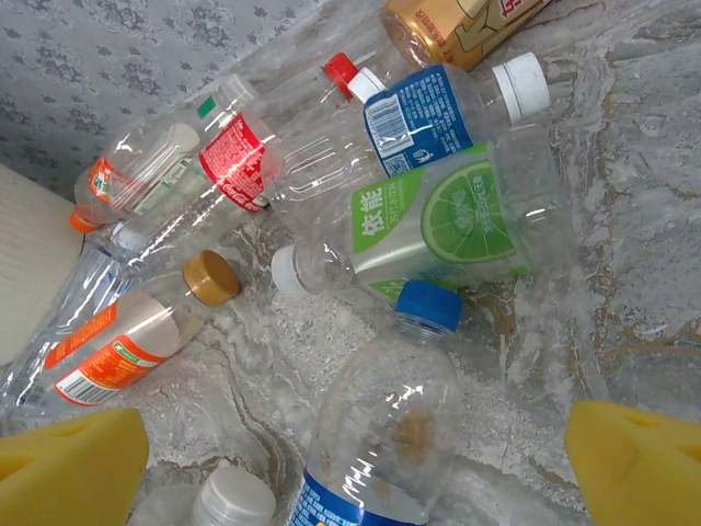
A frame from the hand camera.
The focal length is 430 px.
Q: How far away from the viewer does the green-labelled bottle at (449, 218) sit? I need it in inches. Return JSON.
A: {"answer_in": 7.4}
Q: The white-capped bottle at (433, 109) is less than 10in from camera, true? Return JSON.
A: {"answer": true}
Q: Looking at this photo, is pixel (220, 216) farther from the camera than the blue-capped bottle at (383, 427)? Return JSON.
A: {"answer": true}
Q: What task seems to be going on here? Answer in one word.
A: Sorting
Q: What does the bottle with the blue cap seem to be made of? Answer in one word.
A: Plastic
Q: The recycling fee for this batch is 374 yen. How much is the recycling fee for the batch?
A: 374 yen
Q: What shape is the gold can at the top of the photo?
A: A cylinder
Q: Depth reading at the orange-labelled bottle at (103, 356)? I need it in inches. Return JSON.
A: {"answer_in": 11.8}
